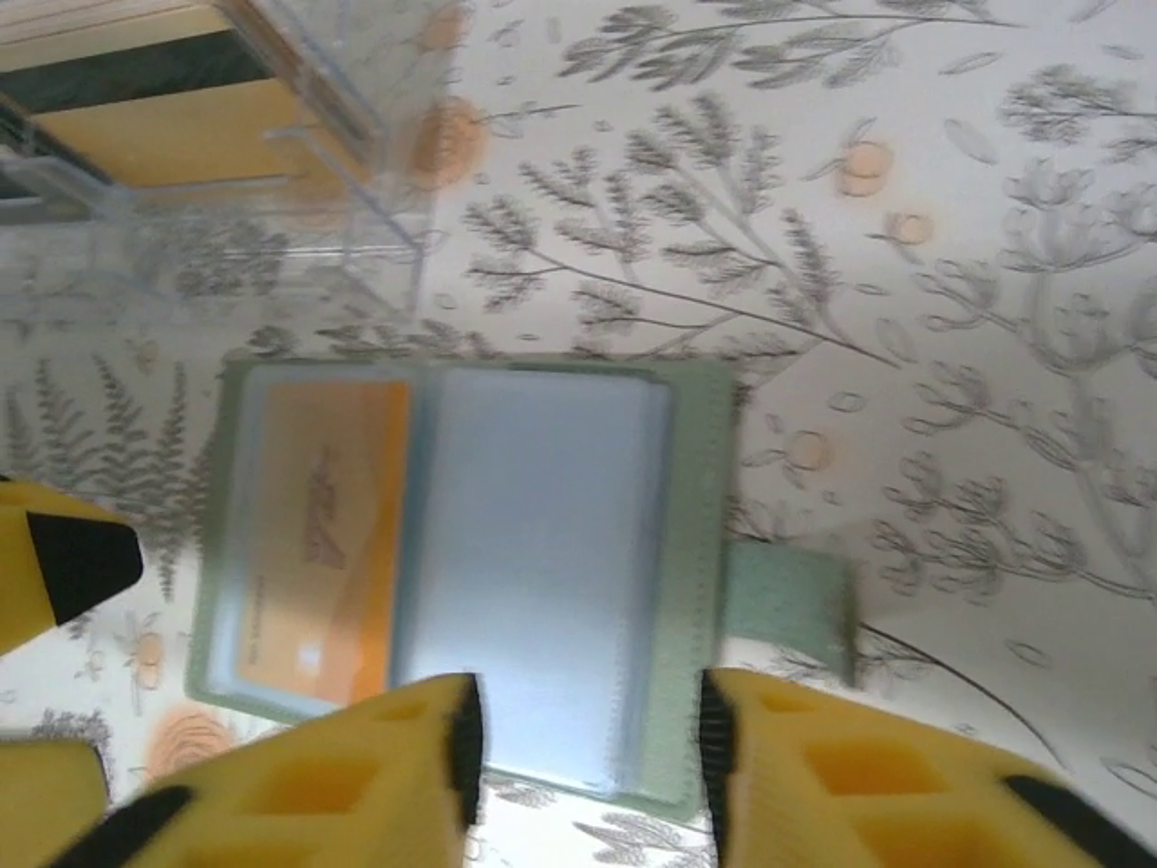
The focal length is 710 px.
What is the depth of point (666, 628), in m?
0.158
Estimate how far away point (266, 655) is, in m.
0.203
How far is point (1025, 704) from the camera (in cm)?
13.9
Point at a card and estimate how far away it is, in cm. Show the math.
Position in the image: (331, 456)
Opposite edges: (308, 696), (338, 382)
Apparent span = √((338 − 308)² + (696 − 382)²) = 315 px
True span ≈ 8.8 cm
Depth = focal length × true span / apparent span = 710 × 8.8 / 315 = 19.8 cm
